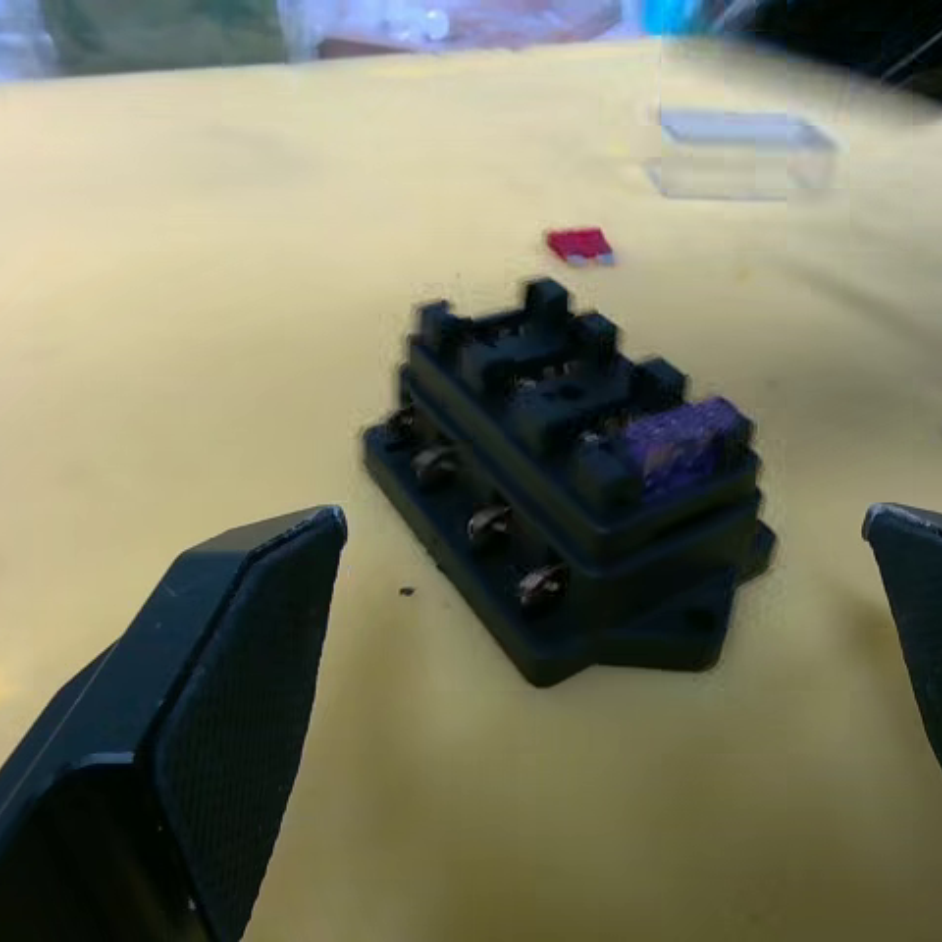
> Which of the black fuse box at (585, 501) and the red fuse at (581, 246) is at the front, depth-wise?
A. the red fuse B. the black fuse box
B
